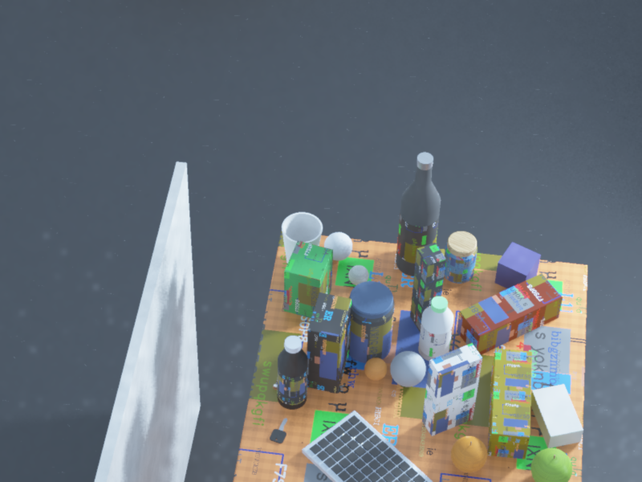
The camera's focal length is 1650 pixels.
**Question:** What's the distance from my viewpoint to the box at <556, 416>? Tell me briefly.
**Answer:** Approximately 3.02 metres.

**Question:** Could you estimate how far the jar at <371, 321> is from the camera? Tell me briefly.
**Answer:** 3.04 metres, roughly.

**Question:** What's the depth of the point at <501, 33> in this frame? Tell me briefly.
**Answer:** Somewhere near 4.75 metres.

**Question:** Checking: how far is the ball at <408, 369> from the box at <556, 416>? Tell me briefly.
**Answer:** Approximately 0.29 metres.

**Question:** For my depth test, please say which of the key at <278, 433> and the point at <587, 441> is the farther object. Answer in a sentence.
**Answer:** The point at <587, 441>, it's more distant.

**Question:** Given the point at <473, 320> and the point at <584, 458>, return the one closer to the camera. Answer in a sentence.
**Answer:** The point at <473, 320> is closer to the camera.

